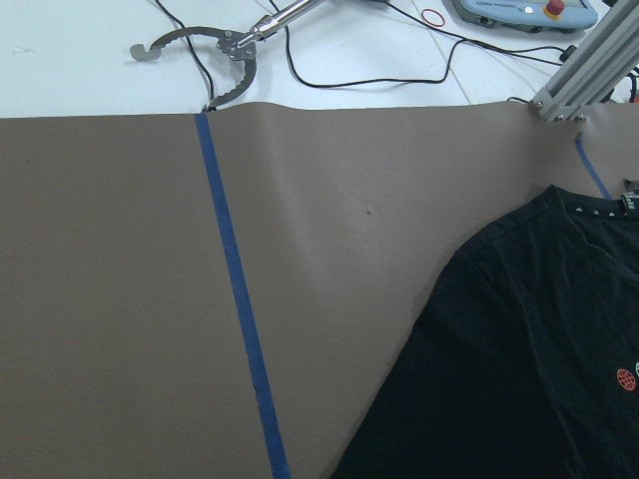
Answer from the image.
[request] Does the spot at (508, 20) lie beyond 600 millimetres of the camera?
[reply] Yes
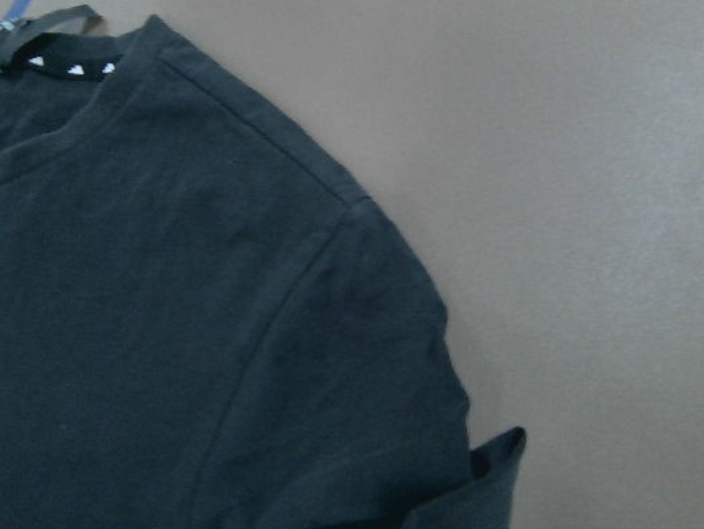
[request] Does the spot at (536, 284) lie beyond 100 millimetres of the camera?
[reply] Yes
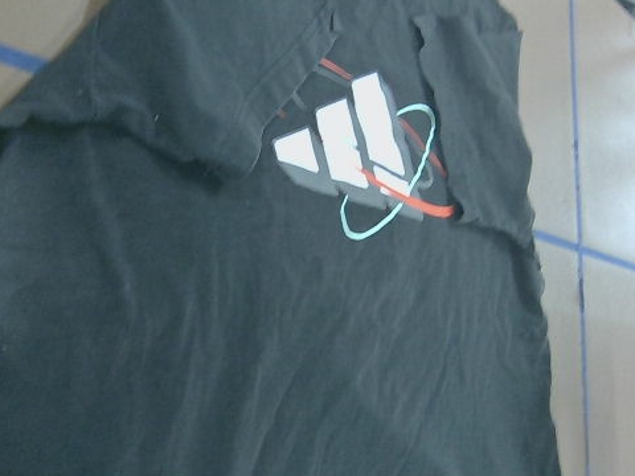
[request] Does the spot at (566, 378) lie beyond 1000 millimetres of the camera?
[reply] No
